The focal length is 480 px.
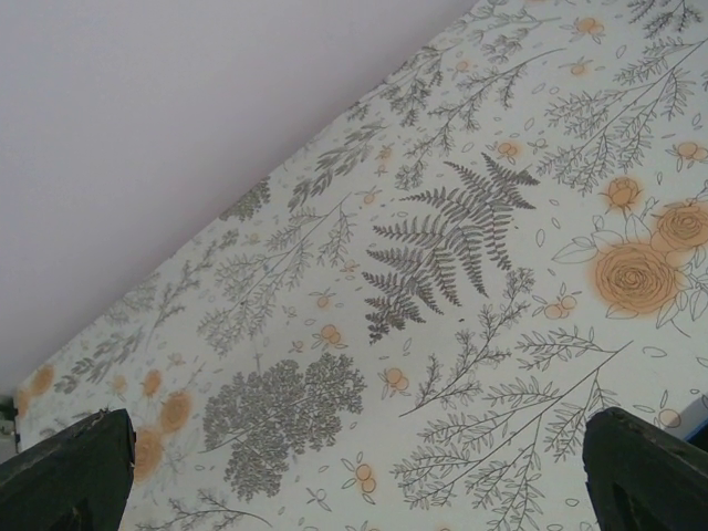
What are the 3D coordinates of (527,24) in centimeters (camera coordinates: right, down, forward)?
(13.8, -19.1, 37.9)

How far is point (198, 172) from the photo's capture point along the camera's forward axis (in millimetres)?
409

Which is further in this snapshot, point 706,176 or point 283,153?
point 283,153

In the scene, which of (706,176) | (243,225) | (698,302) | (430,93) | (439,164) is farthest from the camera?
(243,225)

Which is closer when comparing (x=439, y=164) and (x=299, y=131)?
(x=439, y=164)

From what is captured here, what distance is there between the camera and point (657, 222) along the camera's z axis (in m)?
0.280

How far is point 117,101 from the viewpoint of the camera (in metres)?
0.334

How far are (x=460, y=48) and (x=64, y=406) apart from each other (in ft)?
1.524

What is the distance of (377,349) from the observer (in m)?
0.321

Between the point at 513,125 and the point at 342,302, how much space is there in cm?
17.8

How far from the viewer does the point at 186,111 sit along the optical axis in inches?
14.35

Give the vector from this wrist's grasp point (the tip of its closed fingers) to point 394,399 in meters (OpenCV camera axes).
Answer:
(0.025, 0.050, 0.207)

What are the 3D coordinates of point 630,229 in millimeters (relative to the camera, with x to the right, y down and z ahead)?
(164, -21, 285)

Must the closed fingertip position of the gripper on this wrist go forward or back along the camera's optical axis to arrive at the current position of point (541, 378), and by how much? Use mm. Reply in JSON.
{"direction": "forward", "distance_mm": 177}

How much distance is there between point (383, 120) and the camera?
0.401 metres

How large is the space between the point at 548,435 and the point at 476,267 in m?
0.110

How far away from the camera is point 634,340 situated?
0.260m

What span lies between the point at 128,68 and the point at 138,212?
0.422 ft

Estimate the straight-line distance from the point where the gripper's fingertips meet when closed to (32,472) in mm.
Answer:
55

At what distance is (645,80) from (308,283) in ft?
0.891

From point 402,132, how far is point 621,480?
1.109 feet

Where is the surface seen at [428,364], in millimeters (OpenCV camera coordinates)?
(47, 62, 302)

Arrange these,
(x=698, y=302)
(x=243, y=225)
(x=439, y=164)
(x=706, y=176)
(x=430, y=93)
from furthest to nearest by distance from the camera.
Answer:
(x=243, y=225) > (x=430, y=93) > (x=439, y=164) > (x=706, y=176) > (x=698, y=302)

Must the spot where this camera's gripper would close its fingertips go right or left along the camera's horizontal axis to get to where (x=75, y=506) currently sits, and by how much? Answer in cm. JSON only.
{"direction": "left", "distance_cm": 4.7}

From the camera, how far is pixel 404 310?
32.4 cm

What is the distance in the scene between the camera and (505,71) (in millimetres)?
370
